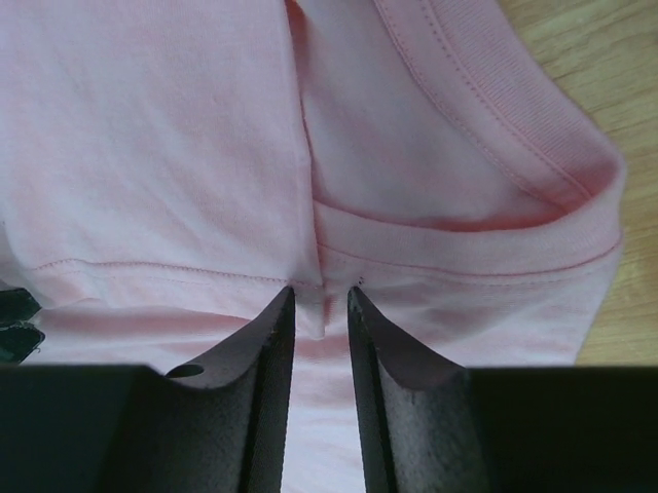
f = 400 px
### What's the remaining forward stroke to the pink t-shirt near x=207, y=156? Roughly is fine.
Roughly 0.02 m.

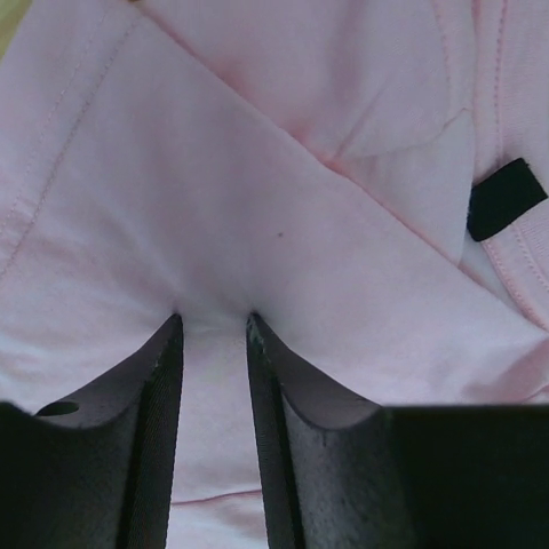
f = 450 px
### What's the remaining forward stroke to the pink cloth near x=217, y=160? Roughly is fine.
Roughly 0.03 m.

